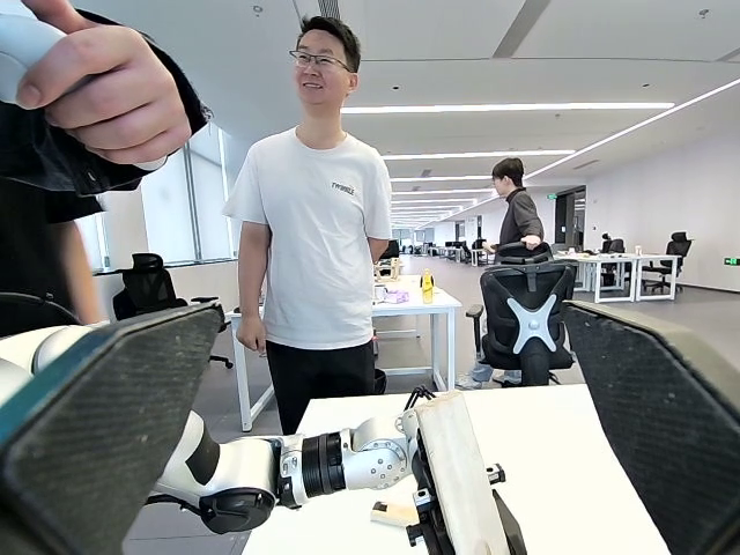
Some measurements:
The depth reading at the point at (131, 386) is 2.4 in.
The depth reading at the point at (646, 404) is 2.6 in.
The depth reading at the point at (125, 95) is 7.4 in.
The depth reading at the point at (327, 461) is 14.6 in.
